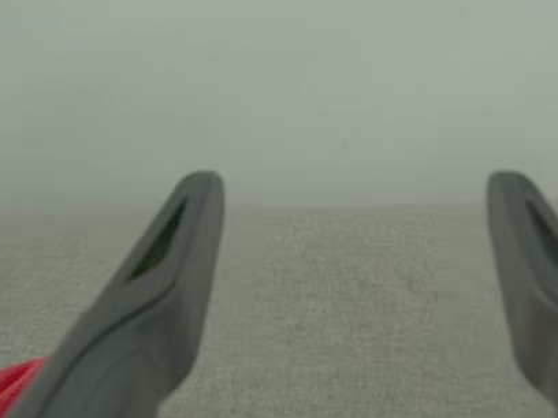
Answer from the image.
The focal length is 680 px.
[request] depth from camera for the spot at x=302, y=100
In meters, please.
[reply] Somewhere near 0.568 m.
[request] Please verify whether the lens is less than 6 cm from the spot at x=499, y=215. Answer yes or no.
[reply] No
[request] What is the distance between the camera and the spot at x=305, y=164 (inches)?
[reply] Roughly 23.5 in from the viewpoint.
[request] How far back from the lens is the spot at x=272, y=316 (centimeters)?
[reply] 32.6 cm, roughly.
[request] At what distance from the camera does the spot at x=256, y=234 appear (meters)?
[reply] It's roughly 0.408 m from the lens.
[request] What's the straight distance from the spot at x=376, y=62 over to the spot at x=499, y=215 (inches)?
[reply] That's roughly 18.3 in.
